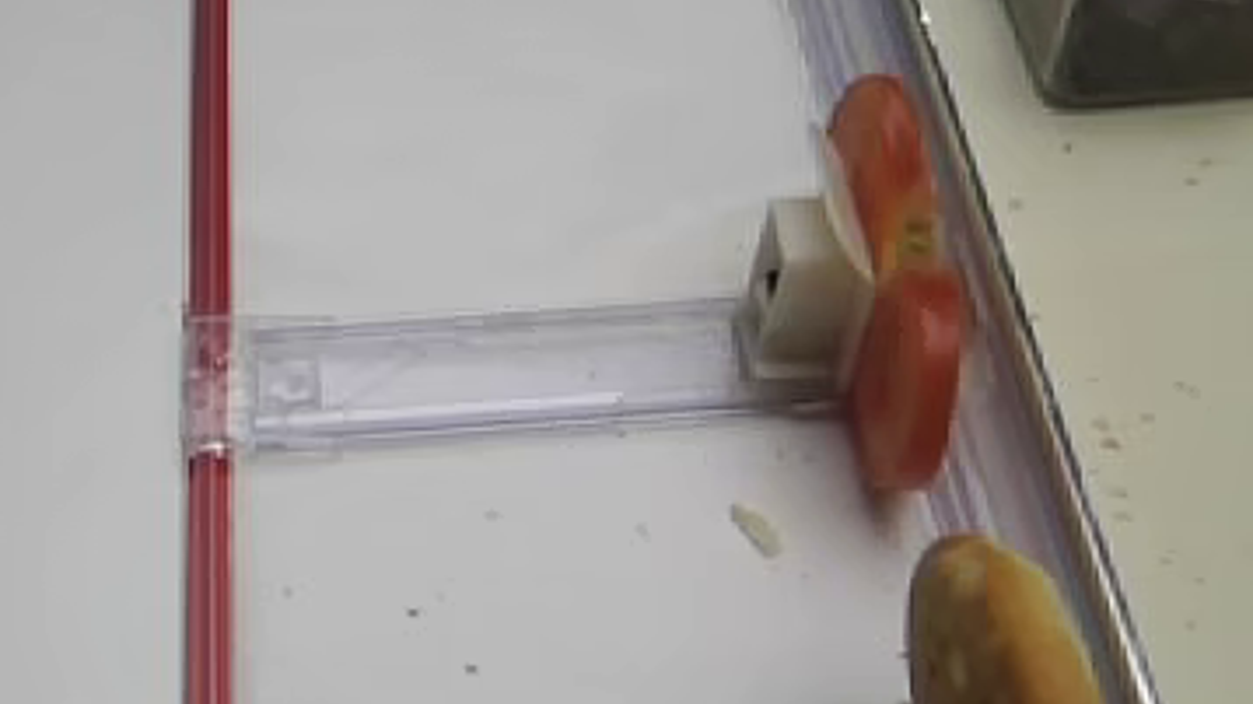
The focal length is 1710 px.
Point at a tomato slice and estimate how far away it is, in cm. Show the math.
Position in the image: (904, 394)
Edges: (893, 487), (916, 271)
Size in the image = √((916 − 893)² + (487 − 271)²) = 217 px
True size ≈ 4.4 cm
Distance from the camera = focal length × true size ÷ size in the image = 1710 × 4.4 ÷ 217 = 34.7 cm
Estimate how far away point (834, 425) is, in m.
0.395
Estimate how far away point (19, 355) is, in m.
0.417
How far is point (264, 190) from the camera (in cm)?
44.4
